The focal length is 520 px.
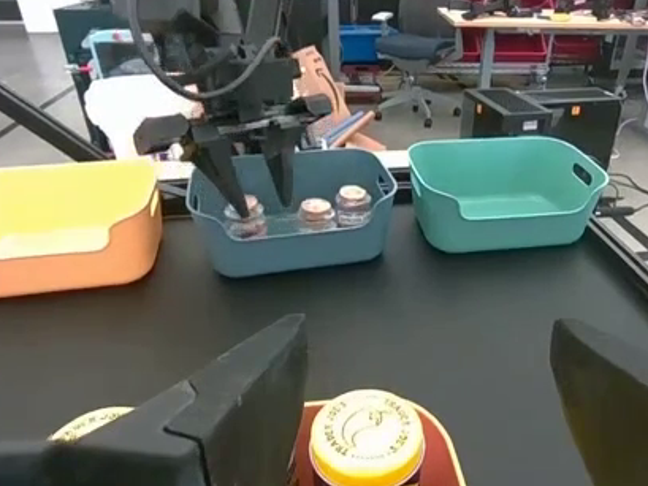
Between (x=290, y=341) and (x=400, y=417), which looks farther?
(x=400, y=417)

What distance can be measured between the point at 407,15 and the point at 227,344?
3.551 meters

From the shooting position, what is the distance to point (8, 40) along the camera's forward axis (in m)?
5.472

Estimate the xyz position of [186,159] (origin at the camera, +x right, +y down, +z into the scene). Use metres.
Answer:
(-0.120, -0.075, 0.473)

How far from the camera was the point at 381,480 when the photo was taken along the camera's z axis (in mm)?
201

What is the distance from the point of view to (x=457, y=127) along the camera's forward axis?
3399mm

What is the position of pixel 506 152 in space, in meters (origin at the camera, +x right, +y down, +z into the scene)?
(0.232, -0.115, 0.629)

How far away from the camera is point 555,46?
13.467ft

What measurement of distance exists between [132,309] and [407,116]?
11.176 ft

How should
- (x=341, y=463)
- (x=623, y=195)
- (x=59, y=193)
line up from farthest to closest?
(x=623, y=195)
(x=59, y=193)
(x=341, y=463)

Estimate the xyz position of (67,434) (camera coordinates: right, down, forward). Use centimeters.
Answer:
(-11.0, 8.3, 23.4)

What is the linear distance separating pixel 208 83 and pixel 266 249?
0.156 meters

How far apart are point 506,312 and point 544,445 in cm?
14.7

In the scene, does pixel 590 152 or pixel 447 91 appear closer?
pixel 590 152

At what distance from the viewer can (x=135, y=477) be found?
1.87 inches

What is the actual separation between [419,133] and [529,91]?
955 mm

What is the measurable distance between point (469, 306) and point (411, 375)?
10.8cm

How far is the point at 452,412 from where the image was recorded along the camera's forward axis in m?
0.362

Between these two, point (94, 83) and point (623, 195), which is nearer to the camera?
point (94, 83)

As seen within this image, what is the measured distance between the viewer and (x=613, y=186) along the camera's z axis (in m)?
2.704

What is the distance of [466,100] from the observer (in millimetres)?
2462

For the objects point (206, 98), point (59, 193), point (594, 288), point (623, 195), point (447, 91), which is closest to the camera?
point (206, 98)

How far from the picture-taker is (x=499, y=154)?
2.065ft
